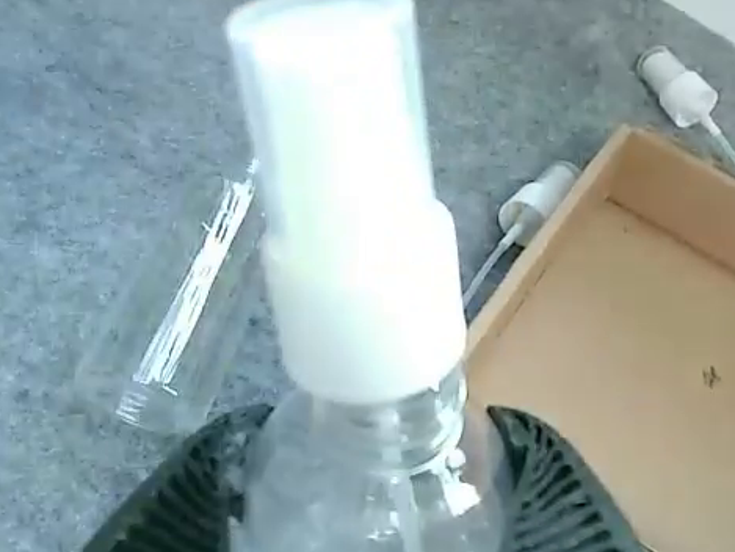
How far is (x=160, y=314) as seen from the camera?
0.912 feet

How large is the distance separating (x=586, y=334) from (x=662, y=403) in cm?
3.8

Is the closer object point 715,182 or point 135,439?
point 135,439

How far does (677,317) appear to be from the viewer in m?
0.288

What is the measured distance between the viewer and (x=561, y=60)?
37.2cm

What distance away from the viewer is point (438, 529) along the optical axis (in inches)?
3.89

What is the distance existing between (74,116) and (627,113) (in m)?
0.265

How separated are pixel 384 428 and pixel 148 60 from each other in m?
0.300

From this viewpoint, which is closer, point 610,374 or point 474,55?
point 610,374

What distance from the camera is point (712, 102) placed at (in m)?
0.340

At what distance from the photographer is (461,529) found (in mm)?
99

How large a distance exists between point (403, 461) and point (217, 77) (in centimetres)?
28.4

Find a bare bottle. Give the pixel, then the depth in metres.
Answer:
(182,303), 0.281 metres

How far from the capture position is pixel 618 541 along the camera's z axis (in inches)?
3.44

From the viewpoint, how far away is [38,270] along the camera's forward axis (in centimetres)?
28.4

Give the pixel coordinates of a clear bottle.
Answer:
(353, 524)

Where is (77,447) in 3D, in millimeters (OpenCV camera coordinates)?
(-99, 59, 247)

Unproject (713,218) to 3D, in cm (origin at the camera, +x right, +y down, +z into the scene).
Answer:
(14.5, -2.4, 29.0)

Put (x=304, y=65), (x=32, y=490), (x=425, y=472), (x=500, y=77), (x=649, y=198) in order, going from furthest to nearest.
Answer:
1. (x=500, y=77)
2. (x=649, y=198)
3. (x=32, y=490)
4. (x=425, y=472)
5. (x=304, y=65)
